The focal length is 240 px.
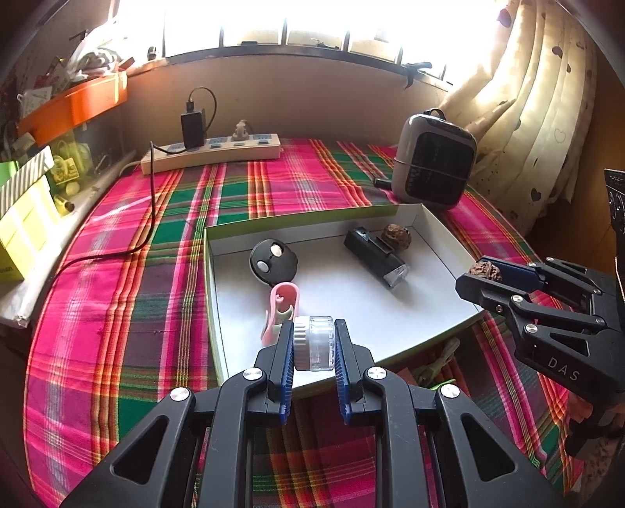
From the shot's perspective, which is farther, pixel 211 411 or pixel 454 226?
pixel 454 226

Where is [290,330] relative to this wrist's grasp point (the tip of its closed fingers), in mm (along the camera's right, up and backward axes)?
(-10, 5, 22)

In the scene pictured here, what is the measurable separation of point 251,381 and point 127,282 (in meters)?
0.19

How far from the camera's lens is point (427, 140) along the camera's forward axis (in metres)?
0.25

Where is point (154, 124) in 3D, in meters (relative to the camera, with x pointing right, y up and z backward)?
(-0.367, 0.330, -0.398)

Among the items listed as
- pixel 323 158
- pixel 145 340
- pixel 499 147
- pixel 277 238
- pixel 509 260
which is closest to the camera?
pixel 145 340

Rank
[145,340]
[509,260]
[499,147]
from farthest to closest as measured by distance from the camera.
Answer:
[499,147] > [509,260] > [145,340]

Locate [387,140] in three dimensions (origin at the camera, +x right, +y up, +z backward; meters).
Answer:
(0.192, 0.321, -0.537)

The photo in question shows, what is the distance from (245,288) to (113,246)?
0.585 ft

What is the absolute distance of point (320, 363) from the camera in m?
0.10

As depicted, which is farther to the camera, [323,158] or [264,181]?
[323,158]

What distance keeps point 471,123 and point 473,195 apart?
194 millimetres

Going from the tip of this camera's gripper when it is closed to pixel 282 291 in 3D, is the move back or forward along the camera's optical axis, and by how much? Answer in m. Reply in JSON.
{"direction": "forward", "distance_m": 0.049}

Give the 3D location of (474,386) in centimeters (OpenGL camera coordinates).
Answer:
(13.7, -10.2, -15.1)

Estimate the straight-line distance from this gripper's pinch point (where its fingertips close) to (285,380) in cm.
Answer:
5.5

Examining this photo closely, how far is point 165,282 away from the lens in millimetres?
190

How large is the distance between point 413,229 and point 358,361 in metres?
0.24

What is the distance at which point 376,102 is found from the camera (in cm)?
46.6

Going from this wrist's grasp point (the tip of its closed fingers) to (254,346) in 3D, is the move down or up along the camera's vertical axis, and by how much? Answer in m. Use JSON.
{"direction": "down", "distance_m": 0.022}

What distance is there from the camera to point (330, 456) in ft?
0.38

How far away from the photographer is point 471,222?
12.92 inches

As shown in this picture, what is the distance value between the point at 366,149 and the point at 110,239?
1.655 ft

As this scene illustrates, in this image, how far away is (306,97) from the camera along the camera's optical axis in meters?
0.45

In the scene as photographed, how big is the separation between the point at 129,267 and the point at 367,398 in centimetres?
24.1

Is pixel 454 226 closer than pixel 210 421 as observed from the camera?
No

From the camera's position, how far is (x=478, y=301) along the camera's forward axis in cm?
12.7

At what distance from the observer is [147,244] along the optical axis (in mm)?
216
